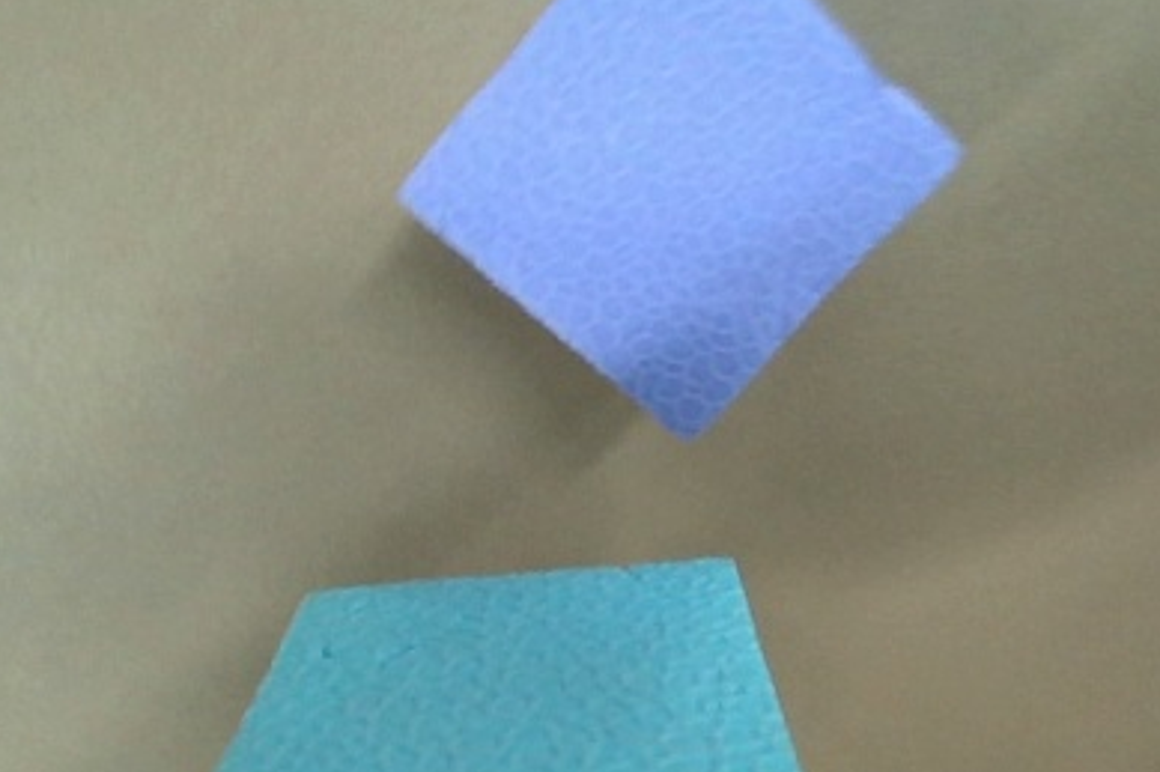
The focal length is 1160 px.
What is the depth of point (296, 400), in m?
0.237
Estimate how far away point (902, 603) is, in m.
0.255
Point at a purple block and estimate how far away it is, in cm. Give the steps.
Position in the image: (687, 153)
Opposite edges: (533, 311), (818, 11)
Apparent size = √((818 − 533)² + (311 − 11)²) = 414 px
Actual size ≈ 5.8 cm
Distance from the camera = focal length × actual size / apparent size = 1160 × 5.8 / 414 = 16.3 cm
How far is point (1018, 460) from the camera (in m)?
0.244
